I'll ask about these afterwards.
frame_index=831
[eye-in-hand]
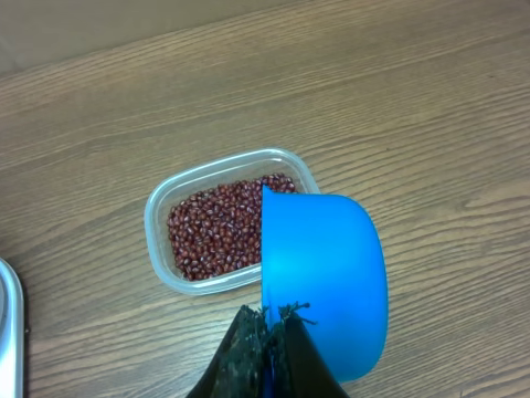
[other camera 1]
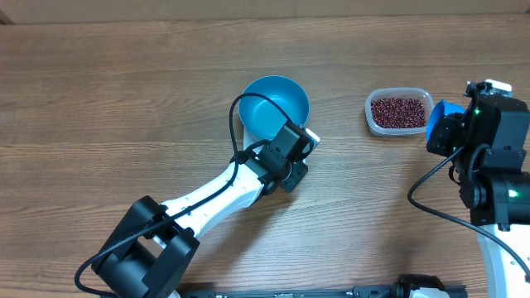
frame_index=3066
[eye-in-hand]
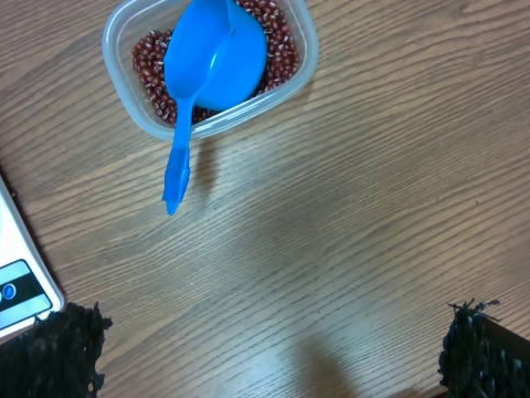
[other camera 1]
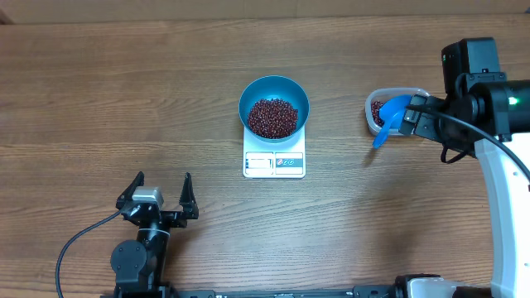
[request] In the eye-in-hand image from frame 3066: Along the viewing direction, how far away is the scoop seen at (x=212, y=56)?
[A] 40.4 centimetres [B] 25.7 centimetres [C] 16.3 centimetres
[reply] B
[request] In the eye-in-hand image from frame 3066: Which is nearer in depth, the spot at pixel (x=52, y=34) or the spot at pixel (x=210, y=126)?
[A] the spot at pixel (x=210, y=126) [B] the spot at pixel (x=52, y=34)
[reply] A
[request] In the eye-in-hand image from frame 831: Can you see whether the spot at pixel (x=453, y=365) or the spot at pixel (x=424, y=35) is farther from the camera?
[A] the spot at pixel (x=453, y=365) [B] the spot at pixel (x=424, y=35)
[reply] B
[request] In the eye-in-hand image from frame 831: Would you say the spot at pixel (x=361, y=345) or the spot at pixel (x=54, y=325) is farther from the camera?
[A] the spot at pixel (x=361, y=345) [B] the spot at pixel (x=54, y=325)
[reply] B
